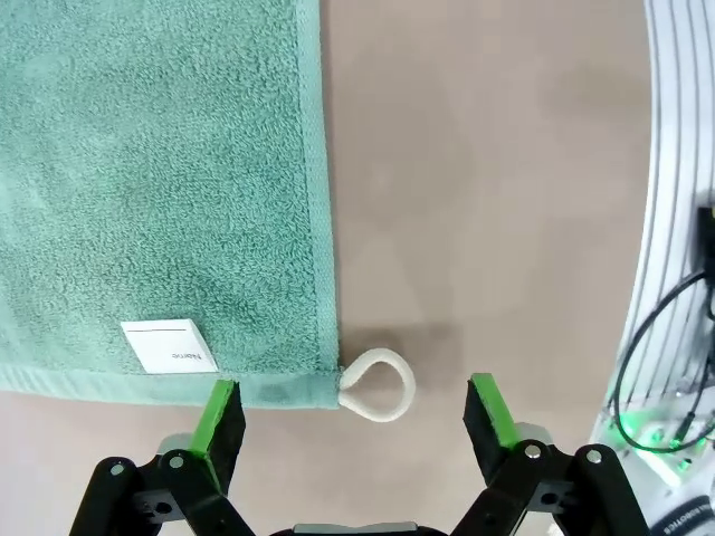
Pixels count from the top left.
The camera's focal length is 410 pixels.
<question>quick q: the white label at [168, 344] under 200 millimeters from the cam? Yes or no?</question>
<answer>Yes</answer>
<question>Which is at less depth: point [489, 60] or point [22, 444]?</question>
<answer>Point [489, 60]</answer>
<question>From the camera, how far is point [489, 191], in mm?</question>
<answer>139 millimeters</answer>
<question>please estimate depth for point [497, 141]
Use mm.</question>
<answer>133 millimeters</answer>
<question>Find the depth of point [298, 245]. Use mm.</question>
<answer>142 millimeters</answer>
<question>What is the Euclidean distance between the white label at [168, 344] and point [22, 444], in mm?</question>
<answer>149 millimeters</answer>
